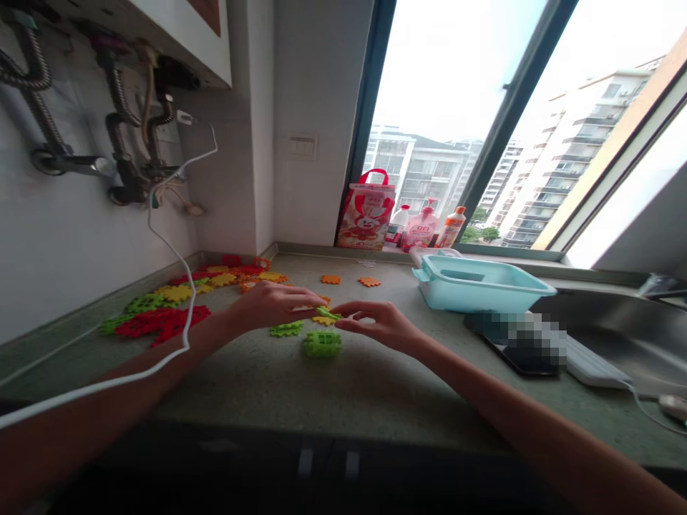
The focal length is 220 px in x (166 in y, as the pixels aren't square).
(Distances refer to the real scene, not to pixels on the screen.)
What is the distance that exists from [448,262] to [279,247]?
554mm

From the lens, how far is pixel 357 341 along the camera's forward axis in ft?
1.318

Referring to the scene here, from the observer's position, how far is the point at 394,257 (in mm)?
847

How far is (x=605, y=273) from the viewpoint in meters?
0.875

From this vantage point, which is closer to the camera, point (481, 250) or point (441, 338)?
point (441, 338)

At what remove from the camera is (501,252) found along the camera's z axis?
103.7 centimetres

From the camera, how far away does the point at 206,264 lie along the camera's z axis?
62.2cm

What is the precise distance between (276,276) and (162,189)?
0.358 metres

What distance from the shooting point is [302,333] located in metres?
0.401

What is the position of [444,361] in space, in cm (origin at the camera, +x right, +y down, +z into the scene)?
(12.9, 17.8, 30.1)

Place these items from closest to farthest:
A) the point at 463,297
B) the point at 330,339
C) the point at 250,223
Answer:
the point at 330,339
the point at 463,297
the point at 250,223

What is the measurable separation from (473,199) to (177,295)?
0.948 m

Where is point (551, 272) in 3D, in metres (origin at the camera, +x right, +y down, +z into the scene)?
(0.763, 0.073, 0.881)

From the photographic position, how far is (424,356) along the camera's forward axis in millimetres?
310

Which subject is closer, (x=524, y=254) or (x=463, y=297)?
(x=463, y=297)

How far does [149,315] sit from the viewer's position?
14.78 inches

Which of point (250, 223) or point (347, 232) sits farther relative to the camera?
point (347, 232)

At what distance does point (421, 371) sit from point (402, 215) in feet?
2.265

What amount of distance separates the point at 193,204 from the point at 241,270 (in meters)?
0.259

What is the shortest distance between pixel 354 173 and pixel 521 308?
26.68 inches

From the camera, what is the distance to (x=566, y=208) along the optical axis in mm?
983

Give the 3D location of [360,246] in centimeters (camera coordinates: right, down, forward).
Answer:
(5.6, -5.5, 79.9)

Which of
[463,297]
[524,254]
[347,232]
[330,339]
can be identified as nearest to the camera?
[330,339]
